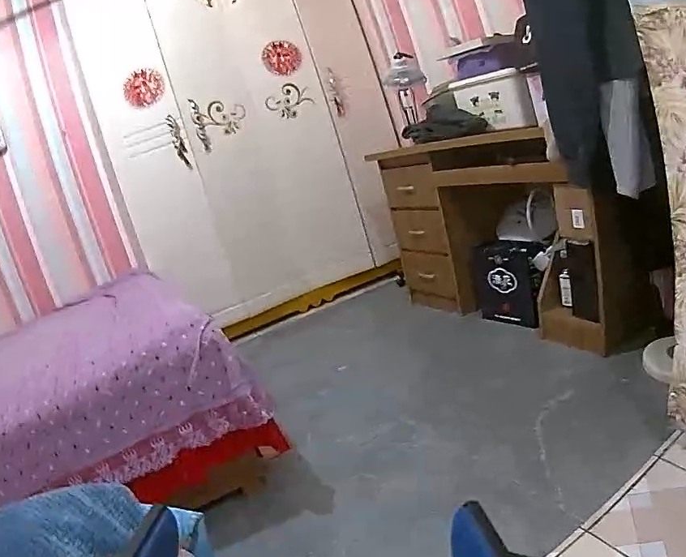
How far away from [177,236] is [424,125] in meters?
1.27

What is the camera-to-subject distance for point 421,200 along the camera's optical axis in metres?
2.09

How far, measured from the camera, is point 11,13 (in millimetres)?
2303

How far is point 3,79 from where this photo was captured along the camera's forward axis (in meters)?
2.35

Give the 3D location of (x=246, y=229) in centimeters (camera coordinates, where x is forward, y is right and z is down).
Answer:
(253.9, -49.1, -26.2)

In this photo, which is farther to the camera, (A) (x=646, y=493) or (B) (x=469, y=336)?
(B) (x=469, y=336)

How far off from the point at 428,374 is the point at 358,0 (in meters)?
2.28

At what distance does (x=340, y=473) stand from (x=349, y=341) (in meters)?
0.92

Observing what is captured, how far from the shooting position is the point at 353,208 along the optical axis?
9.203ft

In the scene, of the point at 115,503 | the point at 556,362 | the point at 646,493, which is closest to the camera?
the point at 115,503

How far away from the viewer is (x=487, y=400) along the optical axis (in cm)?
140.1

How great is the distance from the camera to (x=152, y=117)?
89.48 inches

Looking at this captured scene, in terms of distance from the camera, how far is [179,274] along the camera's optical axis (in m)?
2.40

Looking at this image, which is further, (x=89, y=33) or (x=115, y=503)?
(x=89, y=33)

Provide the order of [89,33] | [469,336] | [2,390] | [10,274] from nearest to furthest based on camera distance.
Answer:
[2,390] → [469,336] → [89,33] → [10,274]

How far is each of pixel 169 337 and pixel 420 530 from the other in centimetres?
71.6

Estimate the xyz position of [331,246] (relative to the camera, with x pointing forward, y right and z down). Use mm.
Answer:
(2762, -63, -175)

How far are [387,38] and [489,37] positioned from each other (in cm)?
97.5

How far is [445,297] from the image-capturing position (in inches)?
85.46

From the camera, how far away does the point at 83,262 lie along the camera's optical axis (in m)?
2.71

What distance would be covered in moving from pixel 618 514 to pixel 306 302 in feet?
6.75

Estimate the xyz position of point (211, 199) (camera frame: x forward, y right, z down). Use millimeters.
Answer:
(2447, -650, -414)

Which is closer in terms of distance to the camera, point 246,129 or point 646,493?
point 646,493
